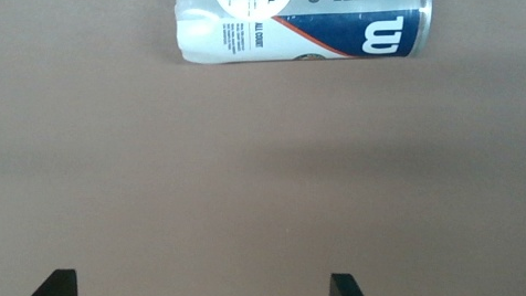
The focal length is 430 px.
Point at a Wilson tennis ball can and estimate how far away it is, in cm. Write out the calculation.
Pixel: (304, 17)
Edge pixels: (176, 23), (431, 12)
Span in pixels = sqrt((431 - 176)**2 + (23 - 12)**2) = 255 px
True span ~ 21.4 cm
Depth = focal length * true span / span in pixels = 430 * 21.4 / 255 = 36.1 cm
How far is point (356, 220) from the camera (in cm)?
48.0
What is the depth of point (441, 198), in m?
0.467
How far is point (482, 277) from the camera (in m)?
0.488
